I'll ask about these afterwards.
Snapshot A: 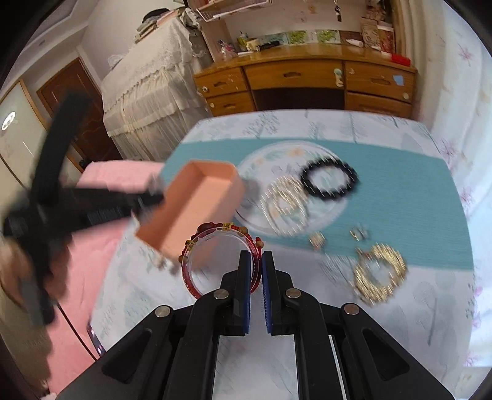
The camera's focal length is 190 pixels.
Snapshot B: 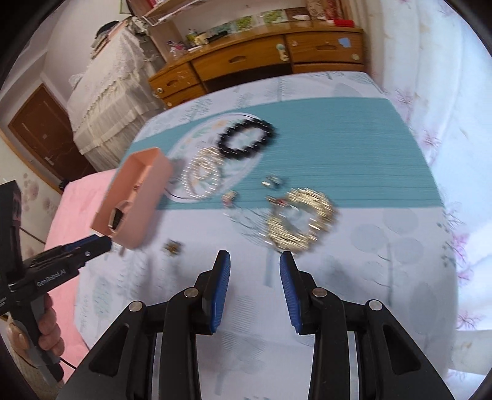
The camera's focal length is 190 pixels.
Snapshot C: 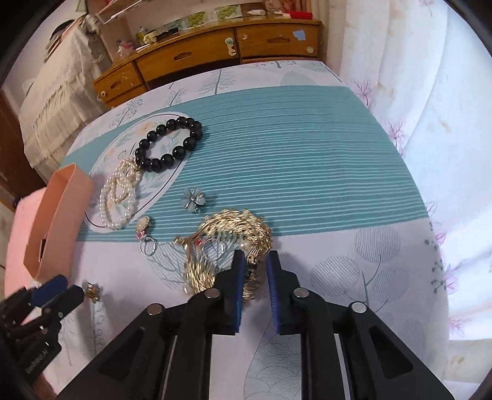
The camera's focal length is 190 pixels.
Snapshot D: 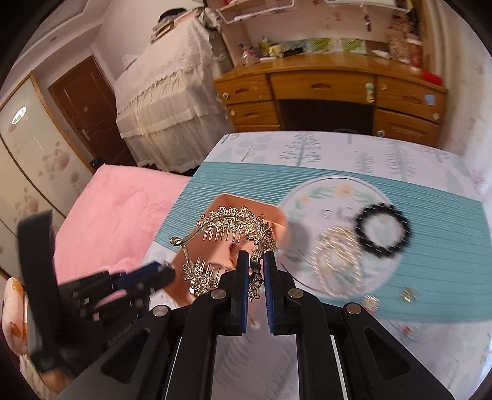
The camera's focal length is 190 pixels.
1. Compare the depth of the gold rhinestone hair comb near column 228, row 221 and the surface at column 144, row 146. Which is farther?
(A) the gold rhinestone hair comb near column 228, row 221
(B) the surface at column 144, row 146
(B) the surface at column 144, row 146
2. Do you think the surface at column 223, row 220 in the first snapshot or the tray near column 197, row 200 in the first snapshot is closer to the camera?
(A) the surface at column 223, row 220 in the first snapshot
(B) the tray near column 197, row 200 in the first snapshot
(A) the surface at column 223, row 220 in the first snapshot
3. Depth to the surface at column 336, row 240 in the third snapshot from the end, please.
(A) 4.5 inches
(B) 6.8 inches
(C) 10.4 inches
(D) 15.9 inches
(B) 6.8 inches
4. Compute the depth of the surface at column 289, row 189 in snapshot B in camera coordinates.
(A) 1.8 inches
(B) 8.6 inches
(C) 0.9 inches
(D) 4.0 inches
(B) 8.6 inches
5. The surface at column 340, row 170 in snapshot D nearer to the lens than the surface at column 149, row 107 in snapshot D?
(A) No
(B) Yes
(B) Yes
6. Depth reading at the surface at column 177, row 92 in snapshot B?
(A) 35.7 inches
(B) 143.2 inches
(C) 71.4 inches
(A) 35.7 inches
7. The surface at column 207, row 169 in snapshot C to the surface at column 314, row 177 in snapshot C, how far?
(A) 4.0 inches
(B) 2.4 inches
(A) 4.0 inches
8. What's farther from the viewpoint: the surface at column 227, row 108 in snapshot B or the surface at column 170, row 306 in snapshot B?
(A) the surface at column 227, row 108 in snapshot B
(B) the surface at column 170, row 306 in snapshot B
(A) the surface at column 227, row 108 in snapshot B
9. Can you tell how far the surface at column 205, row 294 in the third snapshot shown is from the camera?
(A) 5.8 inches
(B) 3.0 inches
(B) 3.0 inches
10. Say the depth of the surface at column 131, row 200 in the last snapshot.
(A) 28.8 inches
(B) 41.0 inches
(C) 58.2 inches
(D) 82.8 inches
(A) 28.8 inches
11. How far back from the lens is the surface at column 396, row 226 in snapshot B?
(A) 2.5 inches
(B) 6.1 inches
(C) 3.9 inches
(B) 6.1 inches
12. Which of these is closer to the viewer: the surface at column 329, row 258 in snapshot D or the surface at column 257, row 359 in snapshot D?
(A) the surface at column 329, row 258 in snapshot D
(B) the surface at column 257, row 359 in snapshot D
(B) the surface at column 257, row 359 in snapshot D
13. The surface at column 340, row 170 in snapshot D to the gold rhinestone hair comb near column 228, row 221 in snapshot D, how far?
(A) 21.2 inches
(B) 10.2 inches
(B) 10.2 inches
